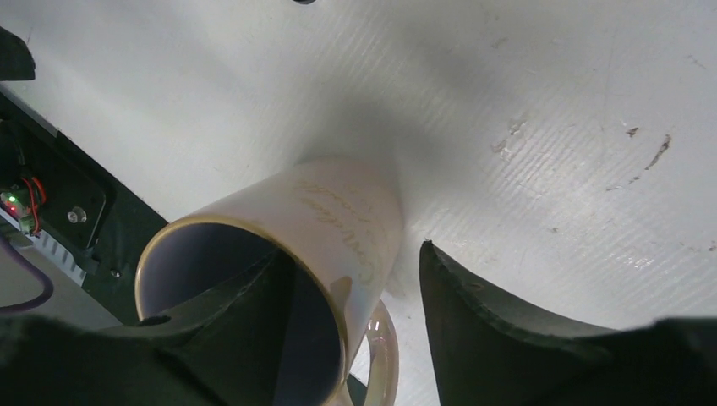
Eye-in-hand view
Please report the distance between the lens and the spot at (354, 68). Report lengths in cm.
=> 20.4 centimetres
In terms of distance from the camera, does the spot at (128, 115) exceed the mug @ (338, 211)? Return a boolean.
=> true
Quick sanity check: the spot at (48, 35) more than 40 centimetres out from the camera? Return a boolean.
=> false
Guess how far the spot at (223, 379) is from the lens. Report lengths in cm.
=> 7.2 centimetres
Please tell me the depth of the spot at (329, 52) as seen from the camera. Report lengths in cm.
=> 20.5 centimetres
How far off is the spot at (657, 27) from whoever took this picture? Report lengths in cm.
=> 16.1 centimetres
